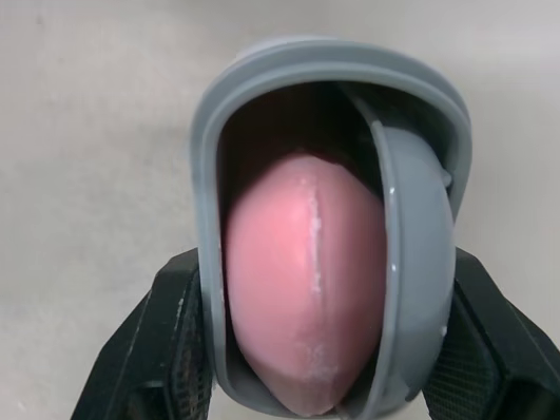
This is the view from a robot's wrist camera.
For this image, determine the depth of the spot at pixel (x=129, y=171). The camera is 0.156 meters from the spot at pixel (x=129, y=171).
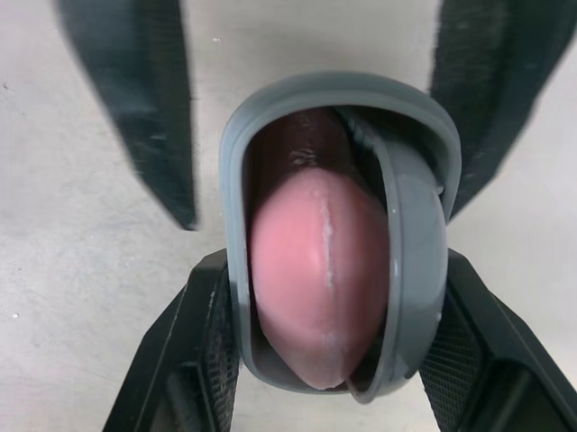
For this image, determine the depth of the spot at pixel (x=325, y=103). The camera is 0.058 meters from the spot at pixel (x=325, y=103).
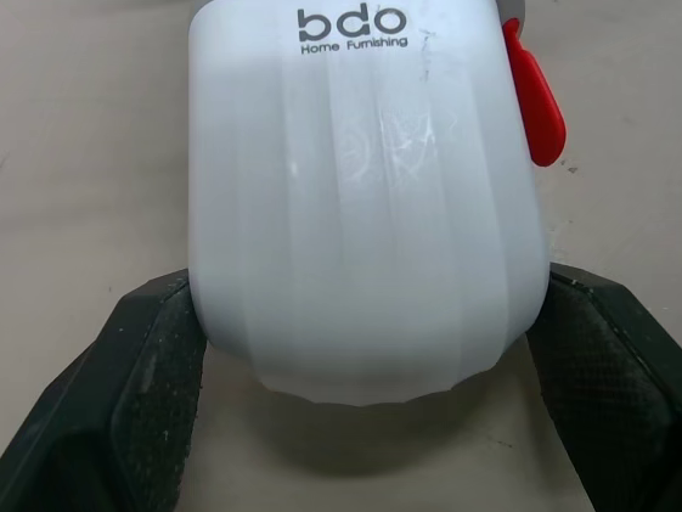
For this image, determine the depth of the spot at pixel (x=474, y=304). The camera is 0.070 meters from the spot at pixel (x=474, y=304).
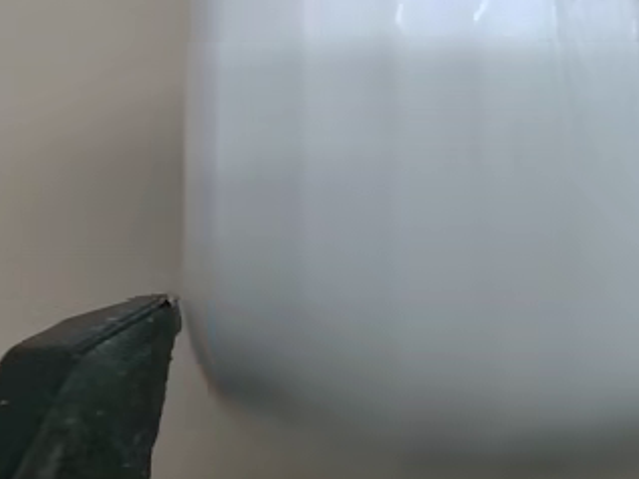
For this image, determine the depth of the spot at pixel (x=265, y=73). The camera is 0.082 meters from the spot at pixel (x=265, y=73).
